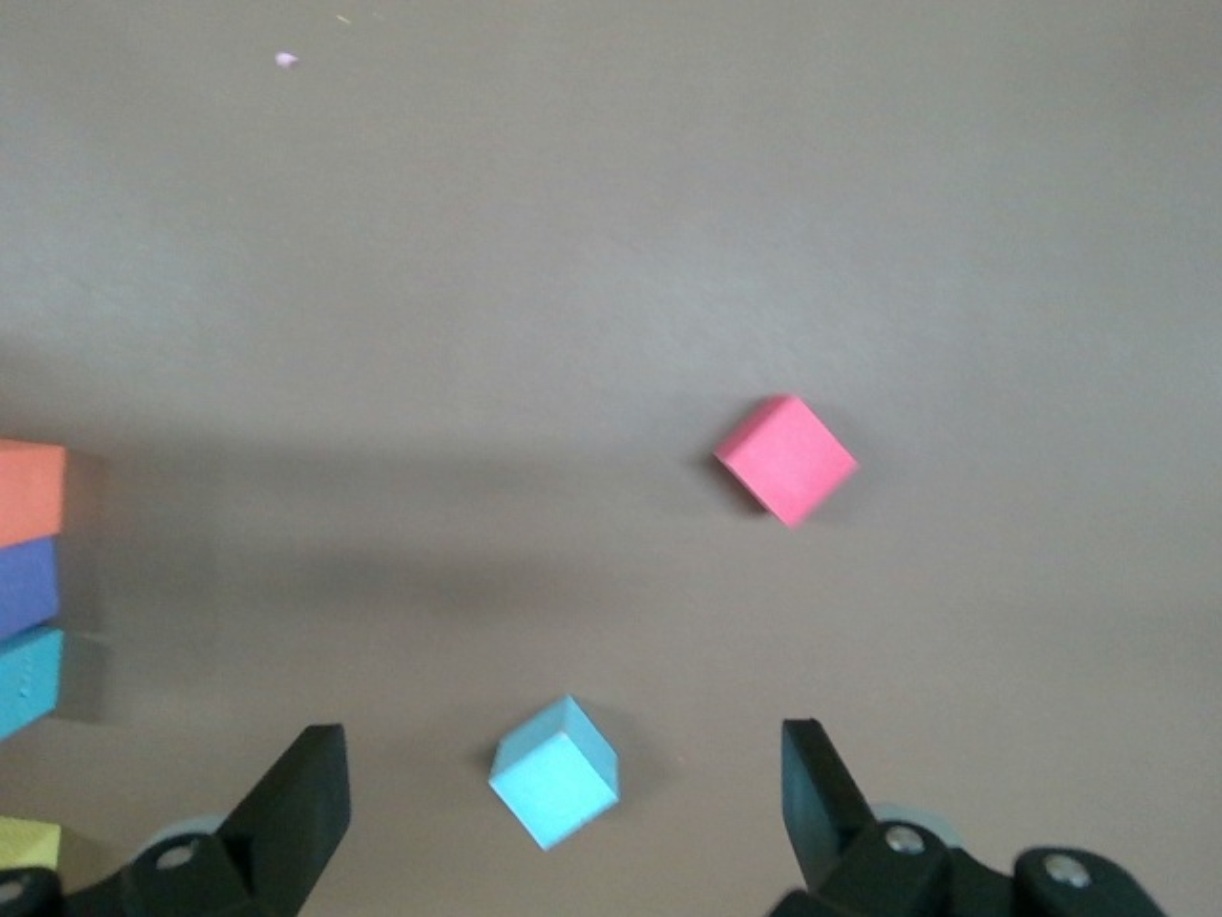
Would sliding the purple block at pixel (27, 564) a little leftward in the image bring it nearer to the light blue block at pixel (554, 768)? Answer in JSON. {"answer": "no"}
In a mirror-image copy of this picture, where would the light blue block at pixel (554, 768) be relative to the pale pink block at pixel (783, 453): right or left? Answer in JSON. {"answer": "right"}
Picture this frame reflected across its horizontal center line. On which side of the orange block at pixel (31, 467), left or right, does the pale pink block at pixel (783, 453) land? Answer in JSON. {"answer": "right"}
